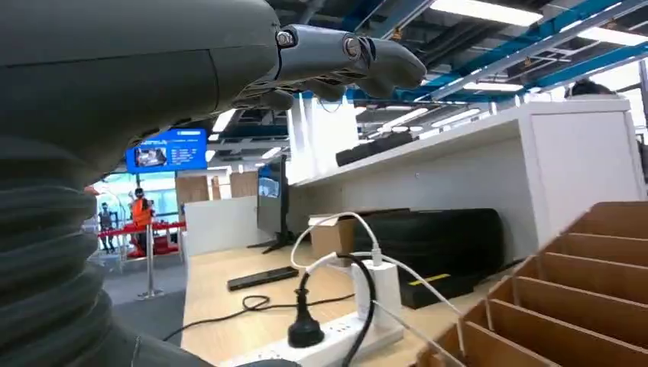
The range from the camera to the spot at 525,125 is 37.7 centimeters.
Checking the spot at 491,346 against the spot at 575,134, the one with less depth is the spot at 491,346.
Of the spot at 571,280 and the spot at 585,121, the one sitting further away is the spot at 585,121.
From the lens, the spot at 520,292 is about 21.2 centimeters away.
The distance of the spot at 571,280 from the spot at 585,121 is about 29.6 centimeters.
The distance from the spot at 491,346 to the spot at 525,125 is 28.7 centimeters.
